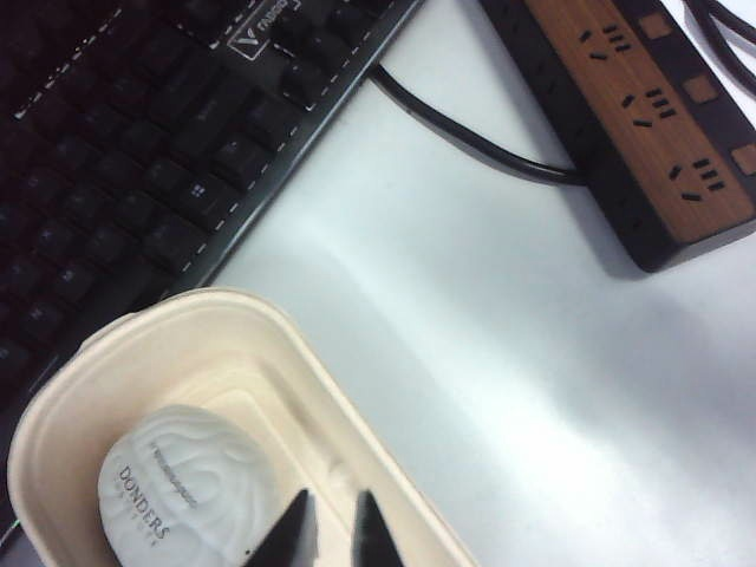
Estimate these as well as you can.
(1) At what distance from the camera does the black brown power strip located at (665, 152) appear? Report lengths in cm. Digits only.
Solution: 24.8
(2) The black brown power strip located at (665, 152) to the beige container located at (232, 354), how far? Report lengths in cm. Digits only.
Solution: 21.7
